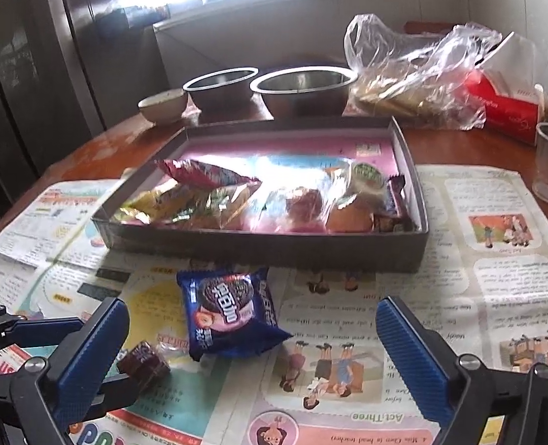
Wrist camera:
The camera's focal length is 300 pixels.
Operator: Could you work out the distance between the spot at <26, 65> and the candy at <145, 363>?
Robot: 1.226 metres.
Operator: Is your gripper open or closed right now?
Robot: Open
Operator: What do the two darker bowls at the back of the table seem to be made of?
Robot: Shiny metal
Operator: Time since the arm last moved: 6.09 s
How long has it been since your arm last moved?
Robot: It has been 6.09 seconds since my arm last moved.
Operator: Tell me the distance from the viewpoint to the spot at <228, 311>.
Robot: 0.183 metres.
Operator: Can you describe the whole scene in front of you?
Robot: A wooden table is partly covered with printed newspaper sheets, and a shallow box holding wrapped snacks sits on top. A blue snack packet and a small dark wrapped item lie on the paper in front of the box. Behind it are three bowls, a clear plastic bag and something red and white.
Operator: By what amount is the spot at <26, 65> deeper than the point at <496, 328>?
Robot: 0.578 metres.
